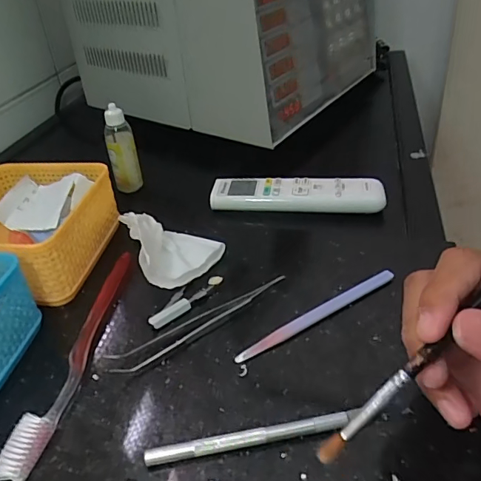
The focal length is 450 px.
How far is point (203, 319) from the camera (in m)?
0.32
